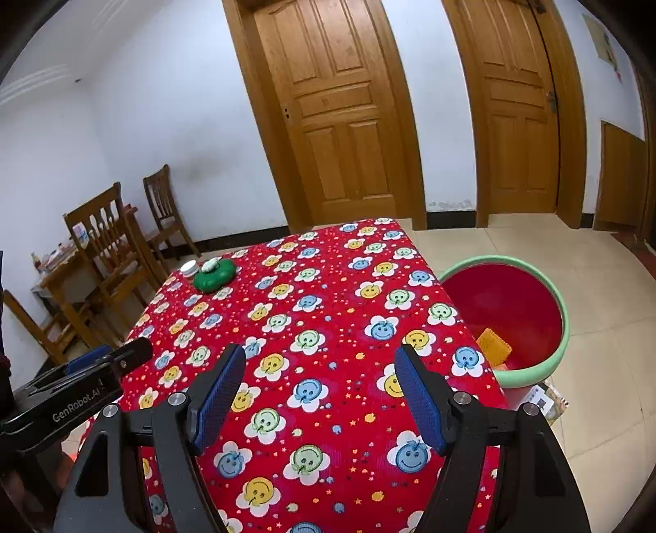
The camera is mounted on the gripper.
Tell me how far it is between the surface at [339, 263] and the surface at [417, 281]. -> approx. 138 mm
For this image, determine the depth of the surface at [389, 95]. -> approx. 1265 mm
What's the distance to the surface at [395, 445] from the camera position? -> approx. 169 mm
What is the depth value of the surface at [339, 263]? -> approx. 416 mm
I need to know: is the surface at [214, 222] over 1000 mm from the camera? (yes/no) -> yes
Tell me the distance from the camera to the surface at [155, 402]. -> approx. 253 mm
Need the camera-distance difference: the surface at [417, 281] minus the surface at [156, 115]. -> approx. -1116 mm
